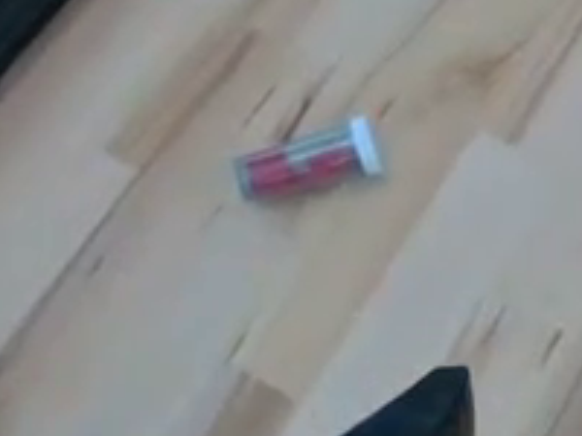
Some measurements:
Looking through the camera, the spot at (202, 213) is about 18 inches away.
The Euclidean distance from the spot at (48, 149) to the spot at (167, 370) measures 5 inches.
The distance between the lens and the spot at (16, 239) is 19 inches.
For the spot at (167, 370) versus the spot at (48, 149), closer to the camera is the spot at (167, 370).
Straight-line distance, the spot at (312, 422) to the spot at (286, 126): 6 inches.
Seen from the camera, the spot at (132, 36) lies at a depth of 20 inches.
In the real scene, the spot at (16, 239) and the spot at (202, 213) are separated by 3 inches, point to point.
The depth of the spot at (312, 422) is 16 inches.
